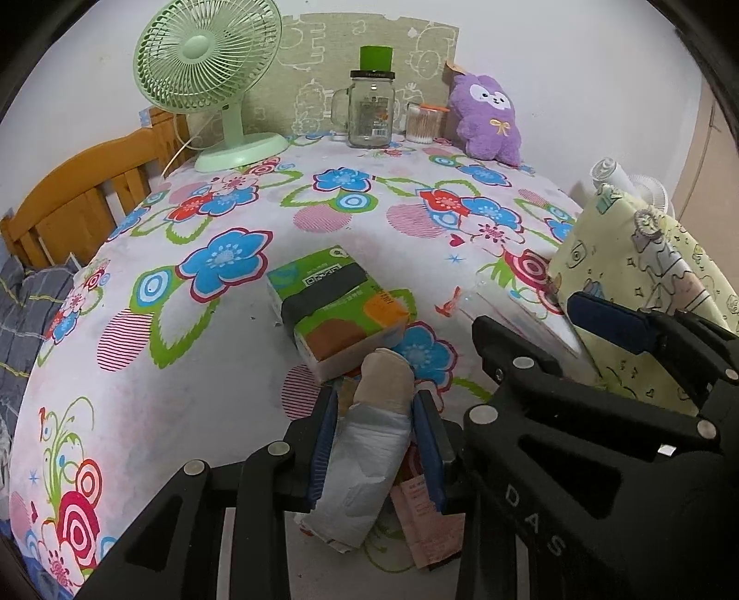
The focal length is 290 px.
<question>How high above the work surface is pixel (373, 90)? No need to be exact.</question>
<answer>~10 cm</answer>
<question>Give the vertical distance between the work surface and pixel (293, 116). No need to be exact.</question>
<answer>~4 cm</answer>
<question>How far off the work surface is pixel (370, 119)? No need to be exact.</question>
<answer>~5 cm</answer>
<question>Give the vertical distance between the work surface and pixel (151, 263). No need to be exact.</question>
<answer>~0 cm</answer>
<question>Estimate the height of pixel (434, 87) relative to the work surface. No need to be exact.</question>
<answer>~12 cm</answer>
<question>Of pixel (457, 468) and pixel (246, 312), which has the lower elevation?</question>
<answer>pixel (246, 312)</answer>
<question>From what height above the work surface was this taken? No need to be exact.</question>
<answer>~13 cm</answer>
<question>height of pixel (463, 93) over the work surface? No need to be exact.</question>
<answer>~12 cm</answer>
